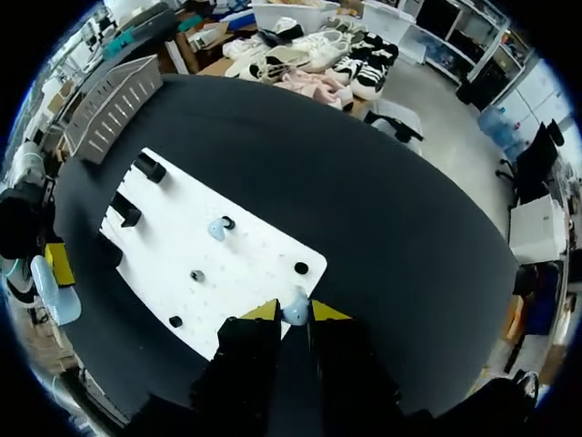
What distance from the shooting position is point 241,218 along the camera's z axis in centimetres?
18.0

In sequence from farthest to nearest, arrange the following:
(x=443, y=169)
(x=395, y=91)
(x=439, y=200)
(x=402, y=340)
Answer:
(x=395, y=91)
(x=443, y=169)
(x=439, y=200)
(x=402, y=340)

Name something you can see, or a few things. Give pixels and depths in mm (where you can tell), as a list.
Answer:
- board (255, 256): 174 mm
- earbud (293, 315)

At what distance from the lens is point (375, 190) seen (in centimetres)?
19.4

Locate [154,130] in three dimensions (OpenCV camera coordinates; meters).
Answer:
(-0.226, -0.157, 0.217)

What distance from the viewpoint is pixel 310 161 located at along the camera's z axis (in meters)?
0.200

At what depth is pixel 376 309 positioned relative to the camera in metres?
0.169

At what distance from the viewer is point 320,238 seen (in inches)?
7.23

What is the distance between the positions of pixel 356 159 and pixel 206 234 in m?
0.180

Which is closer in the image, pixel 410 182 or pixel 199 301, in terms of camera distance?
pixel 199 301

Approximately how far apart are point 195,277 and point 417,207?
25.1 centimetres

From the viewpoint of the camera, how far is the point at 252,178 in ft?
0.641

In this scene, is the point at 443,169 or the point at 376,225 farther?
the point at 443,169

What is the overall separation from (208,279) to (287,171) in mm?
136

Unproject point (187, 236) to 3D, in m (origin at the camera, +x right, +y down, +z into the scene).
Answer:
(-0.111, 0.008, 0.177)

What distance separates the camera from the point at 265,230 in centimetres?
17.8

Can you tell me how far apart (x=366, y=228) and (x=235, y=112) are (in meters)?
0.222

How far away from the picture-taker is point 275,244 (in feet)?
0.576
